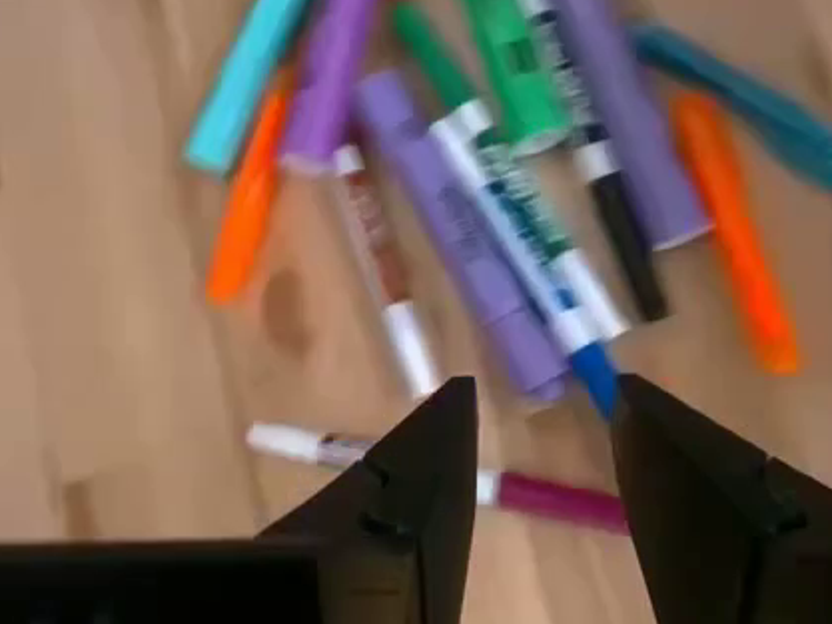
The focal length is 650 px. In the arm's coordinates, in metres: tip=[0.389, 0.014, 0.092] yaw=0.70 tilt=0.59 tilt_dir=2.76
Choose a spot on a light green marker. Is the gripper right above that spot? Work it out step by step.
Light green marker: pixel (537, 120)
Going straight down, the gripper lands at: (616, 396)
Offset right in the picture ≈ -0.020 m
Offset up in the picture ≈ 0.085 m
Picture right, in the arm's axes = (cos(yaw), sin(yaw)) = (cos(0.70), sin(0.70)) = (0.765, 0.644)
Picture up, in the arm's axes = (-sin(yaw), cos(yaw)) = (-0.644, 0.765)
Move = offset right * picture right + offset up * picture up = -0.020 * (0.765, 0.644) + 0.085 * (-0.644, 0.765) = (-0.070, 0.052) m
New position = tip + move = (0.389, 0.014) + (-0.070, 0.052) = (0.319, 0.066) m
Length of the move = sqrt((-0.070)^2 + 0.052^2) = 0.087 m
Lined up (within 0.02 m)? 0.087 >= 0.02, so no
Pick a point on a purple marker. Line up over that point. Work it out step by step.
Purple marker: pixel (390, 120)
Going straight down, the gripper lands at: (616, 396)
Offset right in the picture ≈ -0.069 m
Offset up in the picture ≈ 0.089 m
Picture right, in the arm's axes = (cos(yaw), sin(yaw)) = (cos(0.70), sin(0.70)) = (0.765, 0.644)
Picture up, in the arm's axes = (-sin(yaw), cos(yaw)) = (-0.644, 0.765)
Move = offset right * picture right + offset up * picture up = -0.069 * (0.765, 0.644) + 0.089 * (-0.644, 0.765) = (-0.110, 0.024) m
New position = tip + move = (0.389, 0.014) + (-0.110, 0.024) = (0.279, 0.038) m
Length of the move = sqrt((-0.110)^2 + 0.024^2) = 0.113 m
Already lined up (within 0.02 m)? 0.113 >= 0.02, so no
